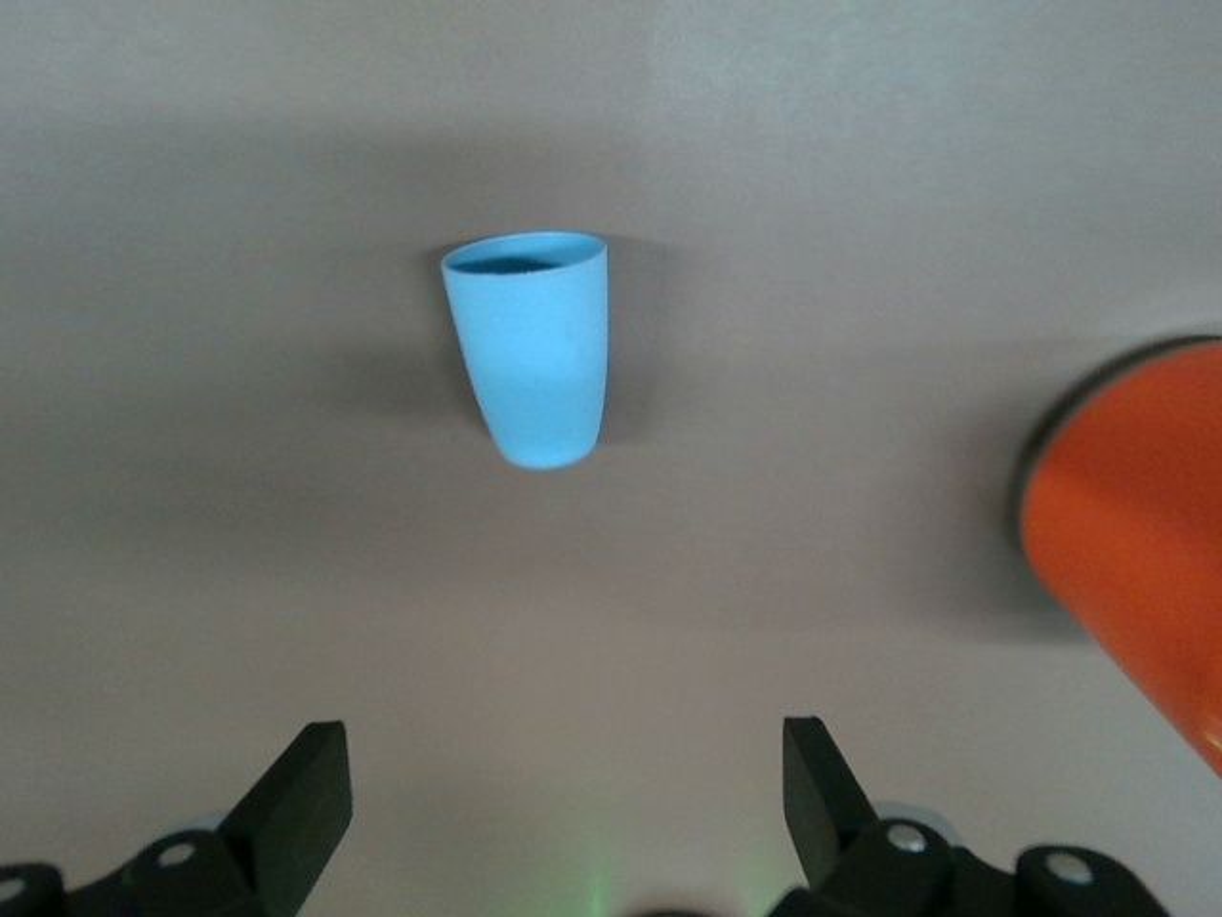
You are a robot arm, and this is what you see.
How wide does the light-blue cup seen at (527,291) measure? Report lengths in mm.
68 millimeters
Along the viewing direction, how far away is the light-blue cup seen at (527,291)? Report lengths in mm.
318 millimeters
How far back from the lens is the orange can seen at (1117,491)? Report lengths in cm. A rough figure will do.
36 centimeters
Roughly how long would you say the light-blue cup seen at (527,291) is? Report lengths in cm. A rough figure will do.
12 centimeters
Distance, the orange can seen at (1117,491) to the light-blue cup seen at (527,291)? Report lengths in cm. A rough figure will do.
30 centimeters
